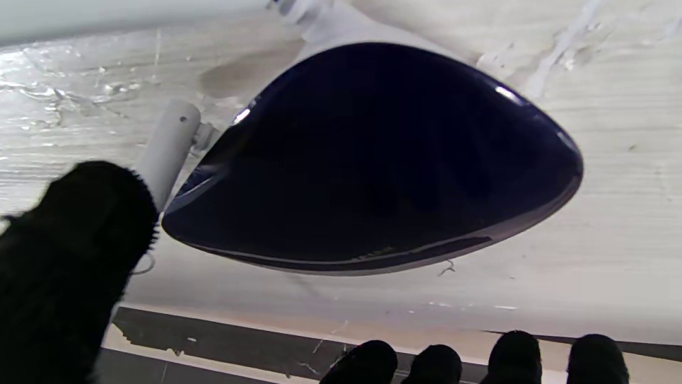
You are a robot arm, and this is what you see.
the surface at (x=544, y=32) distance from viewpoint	4.2 inches
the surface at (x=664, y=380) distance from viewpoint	15.1 inches
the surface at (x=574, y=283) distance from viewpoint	10.1 inches
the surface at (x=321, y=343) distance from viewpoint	19.6 inches
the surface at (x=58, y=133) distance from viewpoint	7.9 inches
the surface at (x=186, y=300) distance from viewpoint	19.3 inches
